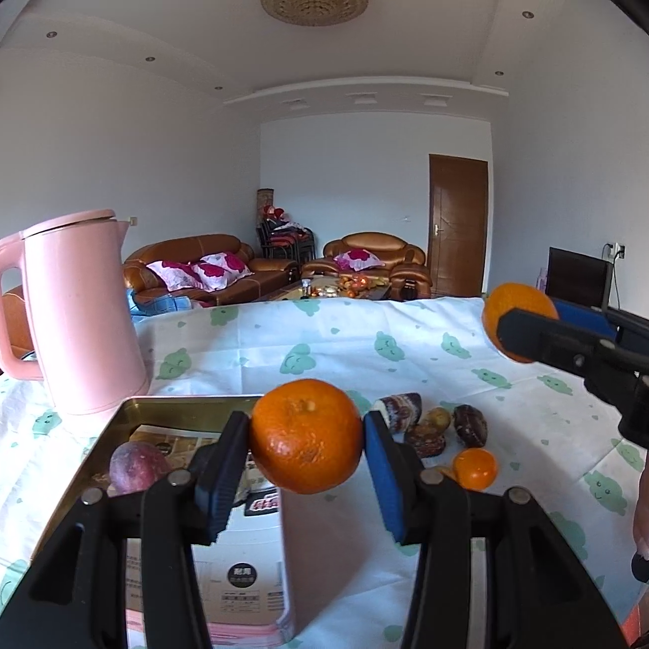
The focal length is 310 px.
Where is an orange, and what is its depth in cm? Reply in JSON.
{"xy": [304, 442], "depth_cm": 10.2}
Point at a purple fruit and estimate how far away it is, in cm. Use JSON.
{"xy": [138, 465], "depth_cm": 17.5}
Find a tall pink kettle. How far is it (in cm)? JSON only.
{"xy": [91, 366], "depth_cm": 27.0}
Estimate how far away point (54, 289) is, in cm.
22.7
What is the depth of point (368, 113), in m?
3.508
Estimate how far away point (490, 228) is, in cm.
356.5
